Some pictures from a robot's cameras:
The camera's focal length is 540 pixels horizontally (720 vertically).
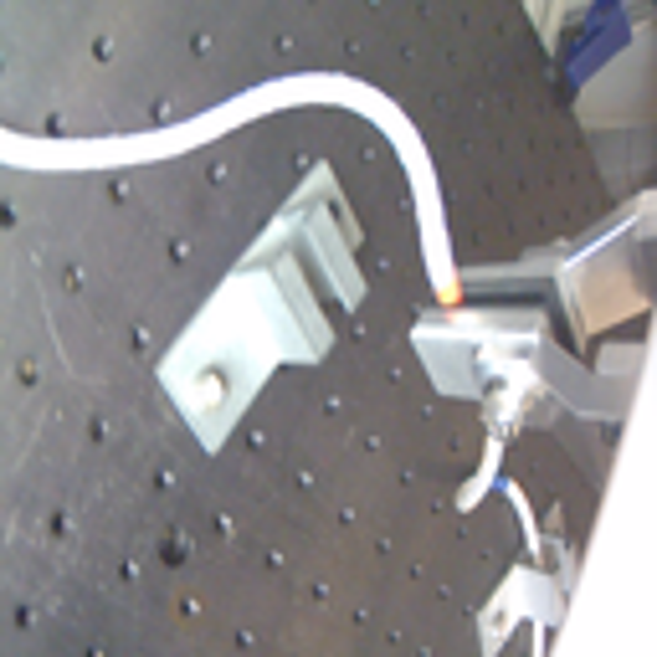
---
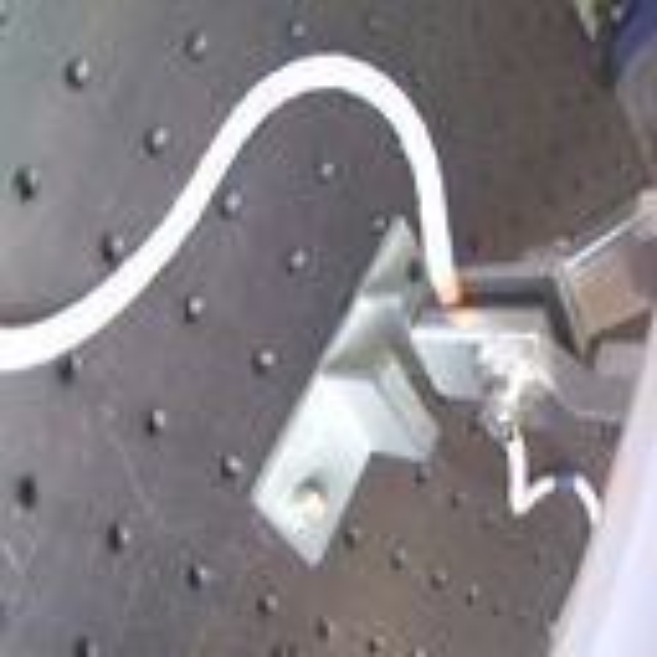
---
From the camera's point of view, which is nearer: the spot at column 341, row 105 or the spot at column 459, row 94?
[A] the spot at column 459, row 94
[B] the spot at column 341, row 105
B
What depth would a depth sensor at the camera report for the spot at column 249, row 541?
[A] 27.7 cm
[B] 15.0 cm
B
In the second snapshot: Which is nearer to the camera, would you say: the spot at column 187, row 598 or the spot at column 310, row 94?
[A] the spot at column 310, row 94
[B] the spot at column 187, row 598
B
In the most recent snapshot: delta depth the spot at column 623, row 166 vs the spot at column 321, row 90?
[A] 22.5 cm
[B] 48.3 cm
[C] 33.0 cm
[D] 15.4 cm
D
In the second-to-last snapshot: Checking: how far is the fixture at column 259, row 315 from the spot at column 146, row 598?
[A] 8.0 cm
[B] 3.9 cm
A
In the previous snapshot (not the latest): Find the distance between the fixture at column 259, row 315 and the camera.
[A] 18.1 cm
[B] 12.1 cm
A
